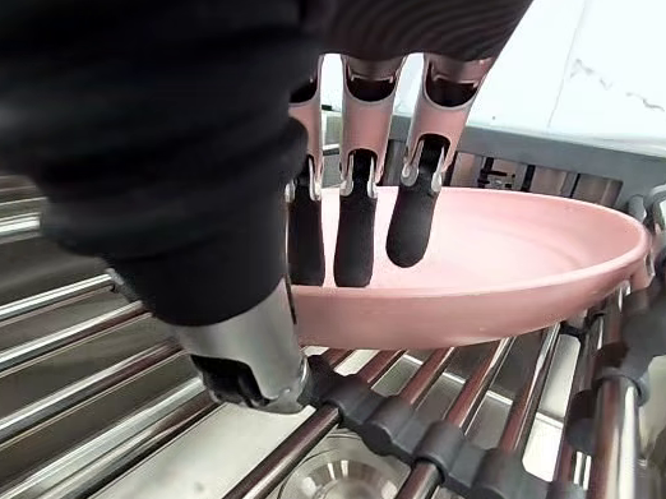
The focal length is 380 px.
Find the real distance, not the image one, between the point at (473, 305) and the point at (518, 84). Answer in cm. Number only. -> 40.1
Can you tell me whether the dish near (512, 254) or the point at (100, 282) is closer to the camera? -> point at (100, 282)
In this picture, how far from the camera is the point at (473, 305)? Answer in cm. Number only. -> 9.6
